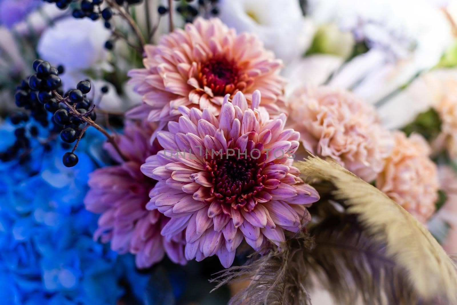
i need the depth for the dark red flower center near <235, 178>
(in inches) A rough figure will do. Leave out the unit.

7

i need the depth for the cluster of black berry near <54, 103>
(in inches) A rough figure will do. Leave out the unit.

7

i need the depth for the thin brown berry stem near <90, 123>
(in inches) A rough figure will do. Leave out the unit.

7

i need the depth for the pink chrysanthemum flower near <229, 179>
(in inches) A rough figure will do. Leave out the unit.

7

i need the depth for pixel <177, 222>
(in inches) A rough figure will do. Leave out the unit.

7

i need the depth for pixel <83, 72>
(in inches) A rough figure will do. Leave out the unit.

10

